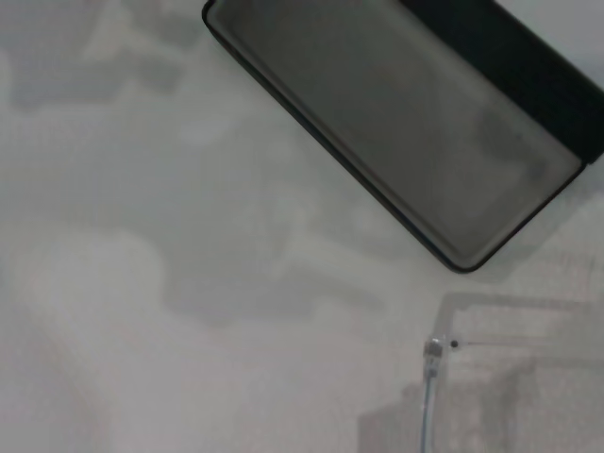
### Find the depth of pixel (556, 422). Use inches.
Estimated at 8.6 in.

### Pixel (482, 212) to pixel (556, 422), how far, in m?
My estimate is 0.084 m.

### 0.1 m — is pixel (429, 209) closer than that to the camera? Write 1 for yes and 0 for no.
0

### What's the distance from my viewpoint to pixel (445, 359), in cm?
The depth is 22.9 cm.

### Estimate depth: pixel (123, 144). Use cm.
Looks like 27.1 cm.

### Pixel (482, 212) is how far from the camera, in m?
Pixel (482, 212) sits about 0.231 m away.

